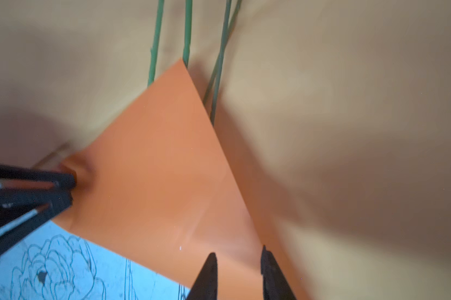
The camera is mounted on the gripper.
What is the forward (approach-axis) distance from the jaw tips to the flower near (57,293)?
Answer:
6.0 centimeters
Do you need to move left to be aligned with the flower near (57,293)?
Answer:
Yep
